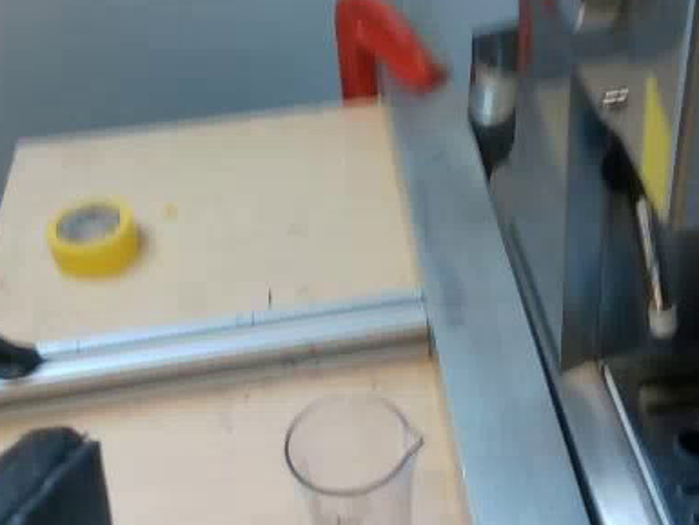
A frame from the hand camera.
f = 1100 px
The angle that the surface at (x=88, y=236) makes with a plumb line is 90 deg.
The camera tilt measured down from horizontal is 41 deg.
